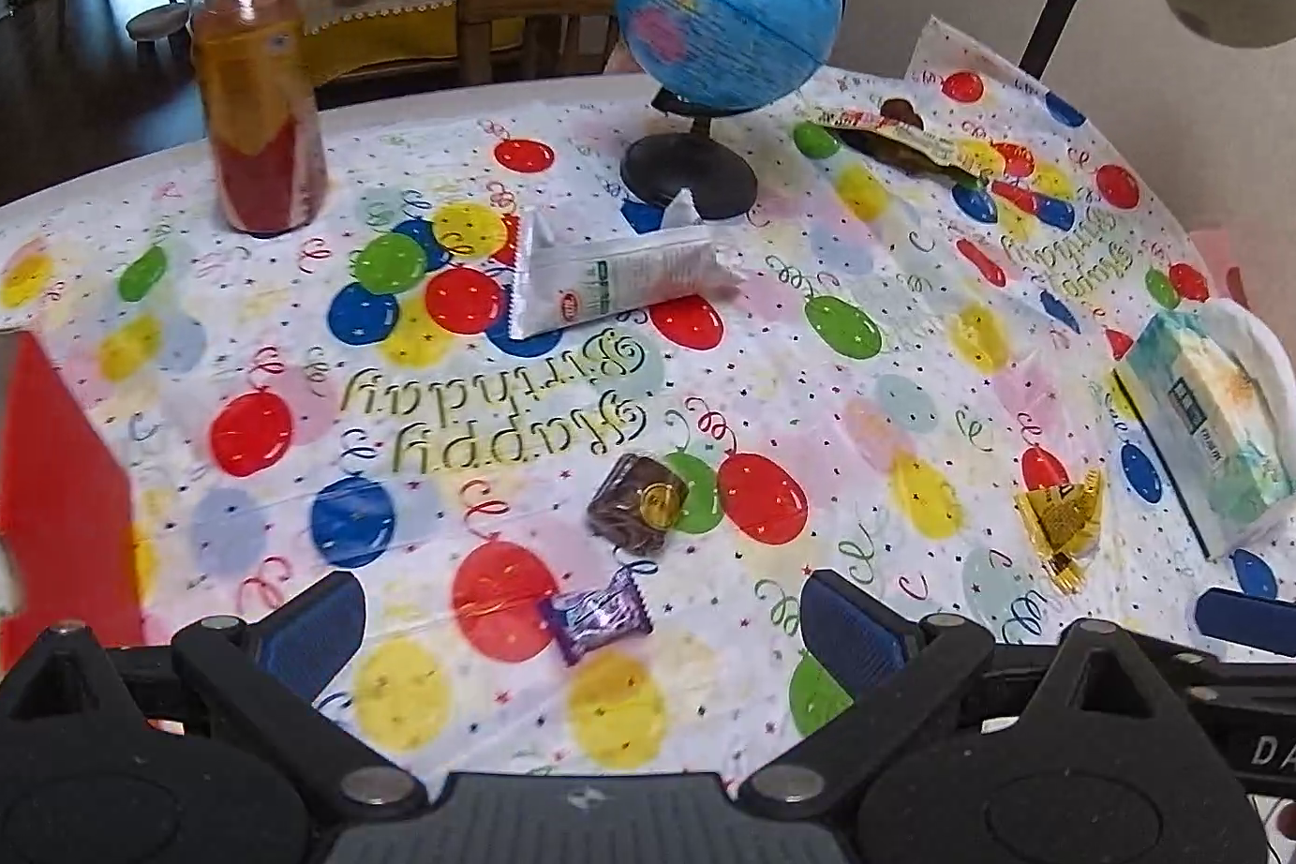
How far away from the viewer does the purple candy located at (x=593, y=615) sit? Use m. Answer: Around 0.272 m.
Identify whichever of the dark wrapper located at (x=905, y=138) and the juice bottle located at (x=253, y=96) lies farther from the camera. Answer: The dark wrapper.
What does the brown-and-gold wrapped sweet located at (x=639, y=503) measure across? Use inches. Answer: Around 1.4 in.
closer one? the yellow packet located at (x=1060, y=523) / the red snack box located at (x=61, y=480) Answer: The red snack box.
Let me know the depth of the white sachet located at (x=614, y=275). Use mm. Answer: Around 359 mm.
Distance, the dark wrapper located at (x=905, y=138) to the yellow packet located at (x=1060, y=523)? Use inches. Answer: Around 13.8 in.
